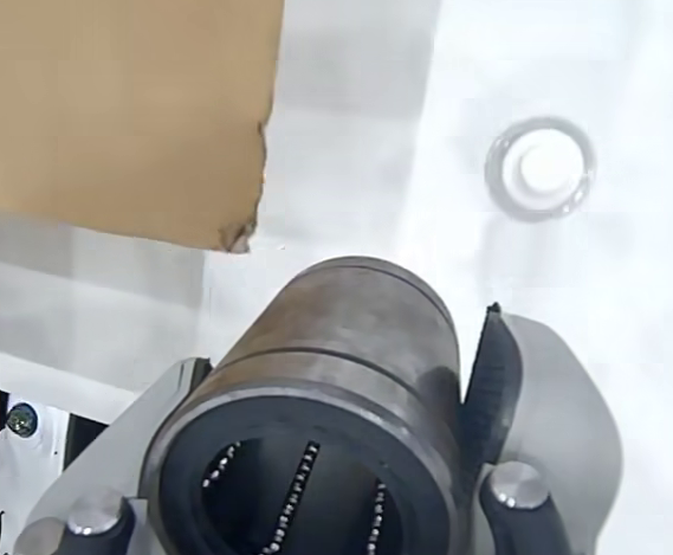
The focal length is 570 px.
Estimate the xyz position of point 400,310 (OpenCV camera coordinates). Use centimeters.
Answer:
(1.3, 0.7, 11.9)

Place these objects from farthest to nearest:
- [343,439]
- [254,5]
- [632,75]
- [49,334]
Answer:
[49,334]
[632,75]
[254,5]
[343,439]

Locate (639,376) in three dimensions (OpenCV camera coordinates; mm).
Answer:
(164, 53, 298)

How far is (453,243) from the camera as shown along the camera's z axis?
319 millimetres

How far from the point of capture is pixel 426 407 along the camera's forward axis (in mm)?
90

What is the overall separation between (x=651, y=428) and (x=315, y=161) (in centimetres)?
24.3

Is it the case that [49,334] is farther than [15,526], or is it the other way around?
[15,526]

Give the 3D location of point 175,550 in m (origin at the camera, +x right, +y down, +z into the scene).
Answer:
(-0.028, 0.046, 0.090)

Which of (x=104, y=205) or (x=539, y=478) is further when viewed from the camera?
(x=104, y=205)

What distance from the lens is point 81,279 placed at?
399 millimetres

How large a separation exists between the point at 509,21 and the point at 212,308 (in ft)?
0.776

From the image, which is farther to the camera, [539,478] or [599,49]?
[599,49]

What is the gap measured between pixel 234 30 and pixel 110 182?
2.50 inches

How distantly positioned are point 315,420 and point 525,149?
0.254 metres

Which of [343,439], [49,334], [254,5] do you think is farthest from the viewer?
[49,334]

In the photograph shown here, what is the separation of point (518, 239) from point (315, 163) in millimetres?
122

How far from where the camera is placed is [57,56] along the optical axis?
0.189 meters

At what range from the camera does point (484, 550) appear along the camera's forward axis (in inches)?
3.18

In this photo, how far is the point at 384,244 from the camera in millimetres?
331

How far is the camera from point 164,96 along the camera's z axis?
18.0cm

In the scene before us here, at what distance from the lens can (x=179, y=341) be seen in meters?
0.384

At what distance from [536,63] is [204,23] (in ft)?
0.610

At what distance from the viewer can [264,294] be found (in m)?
0.359
